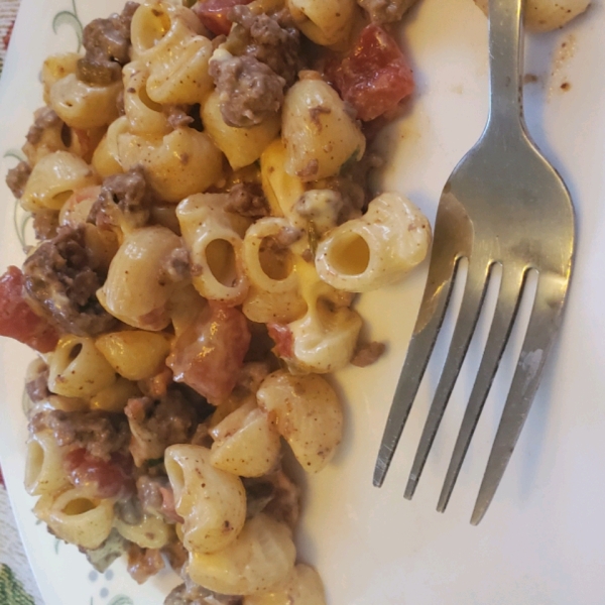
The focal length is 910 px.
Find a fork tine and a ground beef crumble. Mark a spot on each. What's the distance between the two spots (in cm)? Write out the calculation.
Fork tine: pixel (428, 320), depth ≈ 16.0 cm
Ground beef crumble: pixel (68, 283), depth ≈ 17.9 cm
Offset across the image ≈ 6.9 cm
Depth offset = 17.9 − 16.0 = 1.9 cm
Total distance = √(offset across the image² + depth offset²) = √(6.9² + 1.9²) = 7.2 cm
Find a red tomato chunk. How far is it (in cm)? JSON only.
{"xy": [212, 352], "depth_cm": 17.6}
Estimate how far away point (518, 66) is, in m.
0.15
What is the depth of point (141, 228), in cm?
17.7
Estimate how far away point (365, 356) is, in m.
0.17
